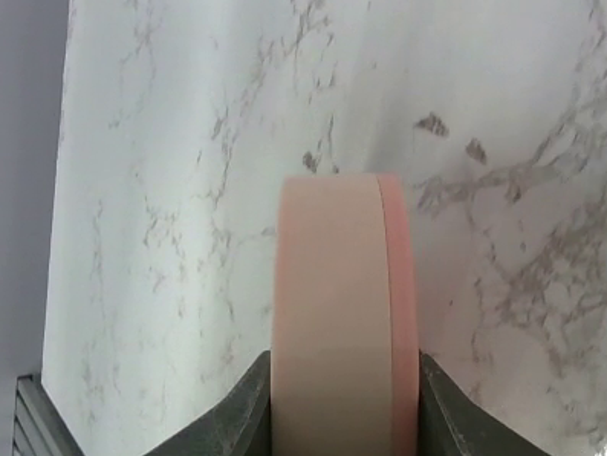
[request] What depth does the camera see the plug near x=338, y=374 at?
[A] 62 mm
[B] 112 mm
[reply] B
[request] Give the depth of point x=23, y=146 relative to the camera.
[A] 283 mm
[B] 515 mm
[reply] B
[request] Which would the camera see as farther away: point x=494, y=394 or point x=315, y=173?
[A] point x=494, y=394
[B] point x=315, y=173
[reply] B
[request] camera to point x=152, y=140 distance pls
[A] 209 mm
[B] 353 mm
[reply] B
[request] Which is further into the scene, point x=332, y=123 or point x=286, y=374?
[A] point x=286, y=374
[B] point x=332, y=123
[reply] B
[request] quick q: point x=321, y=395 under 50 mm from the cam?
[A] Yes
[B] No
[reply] B
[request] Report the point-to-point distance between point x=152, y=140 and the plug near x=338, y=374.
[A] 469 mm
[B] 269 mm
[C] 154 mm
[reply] B
